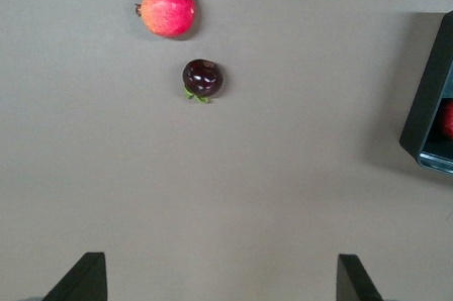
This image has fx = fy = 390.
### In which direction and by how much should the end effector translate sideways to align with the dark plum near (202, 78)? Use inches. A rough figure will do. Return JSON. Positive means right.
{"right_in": -2}

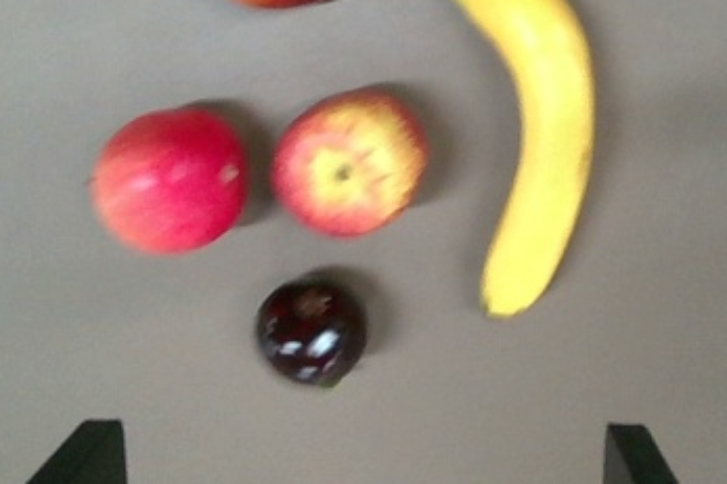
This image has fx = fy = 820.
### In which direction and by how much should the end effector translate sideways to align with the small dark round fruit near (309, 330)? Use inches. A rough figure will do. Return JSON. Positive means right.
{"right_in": -2}

